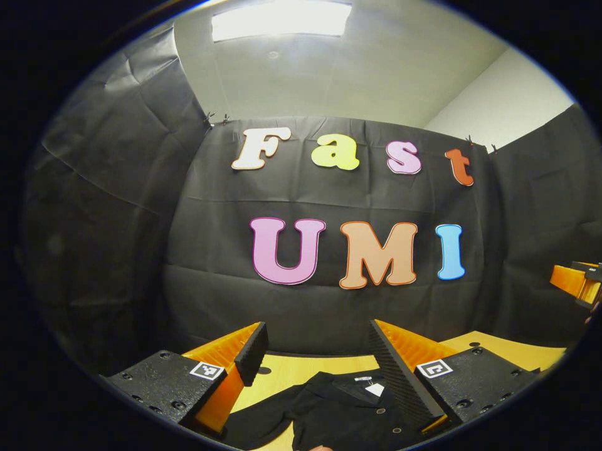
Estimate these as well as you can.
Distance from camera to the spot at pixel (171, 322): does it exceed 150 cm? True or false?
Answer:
false
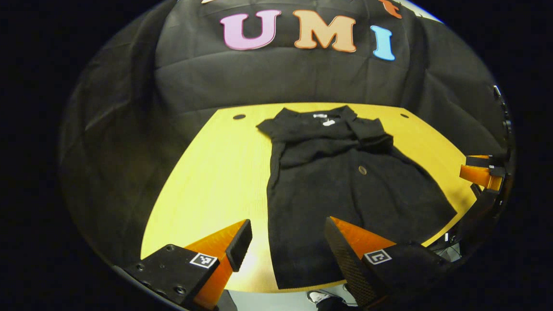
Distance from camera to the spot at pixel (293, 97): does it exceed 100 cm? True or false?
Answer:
false
